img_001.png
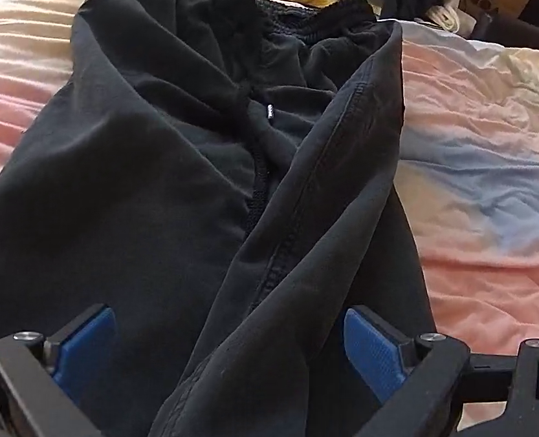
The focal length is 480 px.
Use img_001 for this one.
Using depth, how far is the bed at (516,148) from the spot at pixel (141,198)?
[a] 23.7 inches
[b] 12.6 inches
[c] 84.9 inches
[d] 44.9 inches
[a]
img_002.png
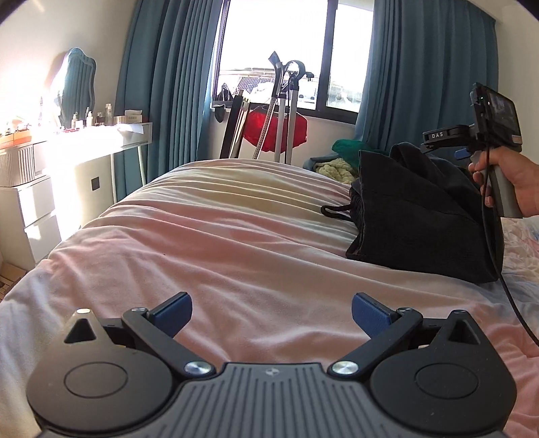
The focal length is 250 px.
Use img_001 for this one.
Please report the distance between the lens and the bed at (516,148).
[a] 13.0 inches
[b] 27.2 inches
[b]
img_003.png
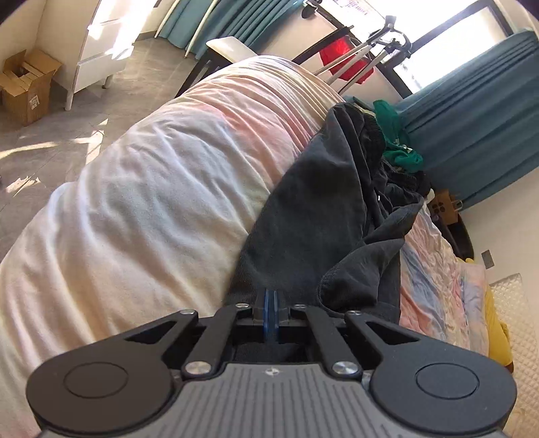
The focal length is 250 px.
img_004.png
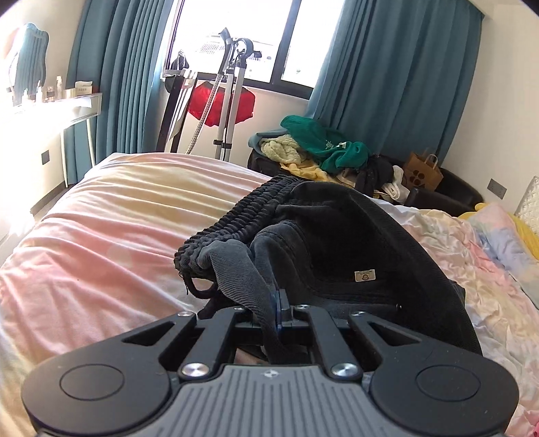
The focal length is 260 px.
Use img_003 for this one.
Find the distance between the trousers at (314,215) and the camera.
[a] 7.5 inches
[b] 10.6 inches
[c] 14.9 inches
[c]
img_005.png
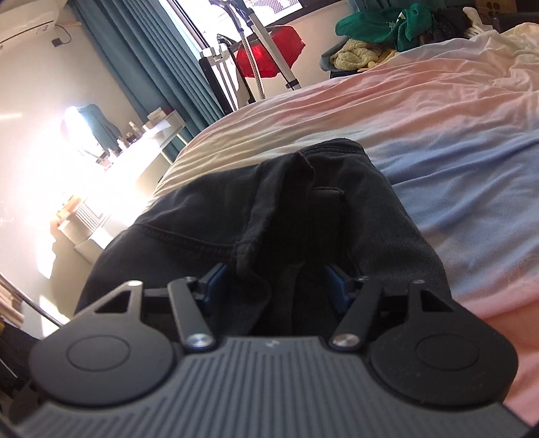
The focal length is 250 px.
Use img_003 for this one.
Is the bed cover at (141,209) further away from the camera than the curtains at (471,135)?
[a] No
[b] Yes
[a]
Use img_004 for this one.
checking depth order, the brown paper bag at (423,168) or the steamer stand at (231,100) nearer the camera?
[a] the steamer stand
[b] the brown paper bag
[a]
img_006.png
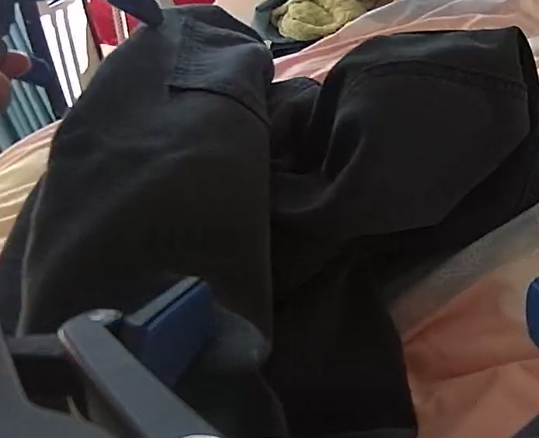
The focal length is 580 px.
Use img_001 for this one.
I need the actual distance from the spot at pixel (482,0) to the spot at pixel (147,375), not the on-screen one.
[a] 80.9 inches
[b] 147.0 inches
[a]
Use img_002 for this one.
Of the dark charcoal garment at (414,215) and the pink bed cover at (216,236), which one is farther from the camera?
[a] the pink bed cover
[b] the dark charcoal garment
[b]
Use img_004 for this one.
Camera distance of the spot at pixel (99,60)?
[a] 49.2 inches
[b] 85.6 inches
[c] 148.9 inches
[a]
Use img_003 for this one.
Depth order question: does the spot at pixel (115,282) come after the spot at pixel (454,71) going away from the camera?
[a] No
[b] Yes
[a]
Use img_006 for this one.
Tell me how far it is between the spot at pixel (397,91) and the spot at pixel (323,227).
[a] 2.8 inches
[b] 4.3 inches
[a]
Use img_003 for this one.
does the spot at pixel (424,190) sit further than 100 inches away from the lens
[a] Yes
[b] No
[b]
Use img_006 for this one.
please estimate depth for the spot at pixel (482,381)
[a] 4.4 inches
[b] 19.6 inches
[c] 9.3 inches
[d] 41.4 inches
[c]
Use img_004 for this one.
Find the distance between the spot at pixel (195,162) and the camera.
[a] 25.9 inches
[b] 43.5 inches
[a]
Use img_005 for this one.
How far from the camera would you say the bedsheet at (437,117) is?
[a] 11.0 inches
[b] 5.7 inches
[a]
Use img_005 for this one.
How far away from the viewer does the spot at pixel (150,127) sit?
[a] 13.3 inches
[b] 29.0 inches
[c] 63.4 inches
[c]
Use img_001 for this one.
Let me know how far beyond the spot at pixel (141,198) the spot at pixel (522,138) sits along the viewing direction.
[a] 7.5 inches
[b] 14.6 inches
[b]
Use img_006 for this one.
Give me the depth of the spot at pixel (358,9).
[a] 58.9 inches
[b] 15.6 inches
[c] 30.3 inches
[a]
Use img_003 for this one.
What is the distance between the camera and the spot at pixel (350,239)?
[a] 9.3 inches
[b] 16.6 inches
[b]
